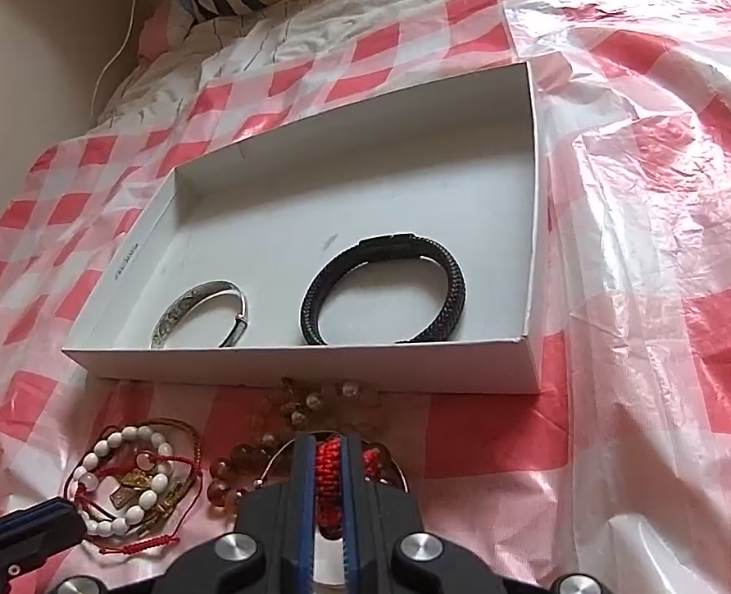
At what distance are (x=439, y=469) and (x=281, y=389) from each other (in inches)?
3.38

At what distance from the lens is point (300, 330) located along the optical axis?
249 mm

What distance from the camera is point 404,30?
0.487 m

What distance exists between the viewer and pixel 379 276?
0.247 m

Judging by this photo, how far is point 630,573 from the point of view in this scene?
0.370ft

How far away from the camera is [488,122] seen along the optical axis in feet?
0.929

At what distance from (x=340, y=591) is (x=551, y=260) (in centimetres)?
15.2

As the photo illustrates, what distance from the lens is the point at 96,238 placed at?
1.506 ft

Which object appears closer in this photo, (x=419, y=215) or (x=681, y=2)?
(x=419, y=215)

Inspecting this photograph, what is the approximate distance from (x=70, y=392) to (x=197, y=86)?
53.0cm

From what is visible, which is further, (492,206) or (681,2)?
(681,2)

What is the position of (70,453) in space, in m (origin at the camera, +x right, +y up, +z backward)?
(-0.190, -0.100, -0.275)

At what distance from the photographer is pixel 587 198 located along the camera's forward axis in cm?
20.5

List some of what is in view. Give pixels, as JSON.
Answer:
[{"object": "black braided bracelet", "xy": [383, 294]}, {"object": "white box", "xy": [531, 237]}, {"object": "white bead bracelet", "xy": [113, 483]}, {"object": "red woven cord bracelet", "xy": [328, 483]}, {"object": "silver bangle", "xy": [203, 315]}]

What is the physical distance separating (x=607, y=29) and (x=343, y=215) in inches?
9.11

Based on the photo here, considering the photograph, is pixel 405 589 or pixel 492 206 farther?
pixel 492 206

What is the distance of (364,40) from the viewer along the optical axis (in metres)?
0.523

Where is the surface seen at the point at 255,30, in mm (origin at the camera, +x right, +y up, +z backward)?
(-173, 441, -735)
